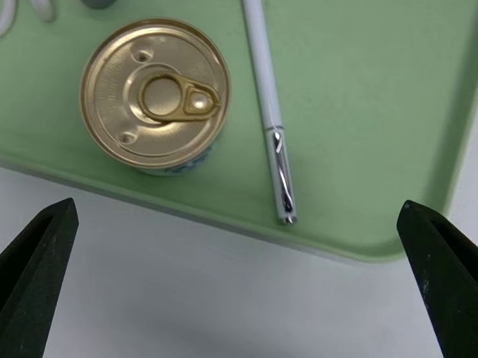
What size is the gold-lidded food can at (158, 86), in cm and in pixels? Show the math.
Physical span ≈ 6.6 cm
Edges: (121, 161), (190, 25)
Span in the image = √((190 − 121)² + (161 − 25)²) = 153 px
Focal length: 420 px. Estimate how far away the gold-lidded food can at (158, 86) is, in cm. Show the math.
Depth = focal length × physical span / span in the image = 420 × 6.6 / 153 = 18.1 cm
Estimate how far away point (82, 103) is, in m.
0.185
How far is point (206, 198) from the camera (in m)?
0.215
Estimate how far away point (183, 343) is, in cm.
21.7
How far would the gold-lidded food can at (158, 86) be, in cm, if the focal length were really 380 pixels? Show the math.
Depth = focal length × physical span / span in the image = 380 × 6.6 / 153 = 16.4 cm
